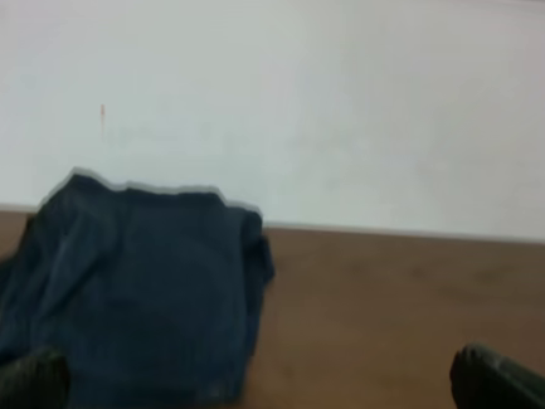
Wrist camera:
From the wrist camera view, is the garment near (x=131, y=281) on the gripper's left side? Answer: yep
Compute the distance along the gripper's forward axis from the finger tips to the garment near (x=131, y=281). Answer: about 26.9 cm
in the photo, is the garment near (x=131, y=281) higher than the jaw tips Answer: yep
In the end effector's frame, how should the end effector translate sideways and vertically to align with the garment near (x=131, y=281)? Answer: 13.1 cm to the left, 16.1 cm down
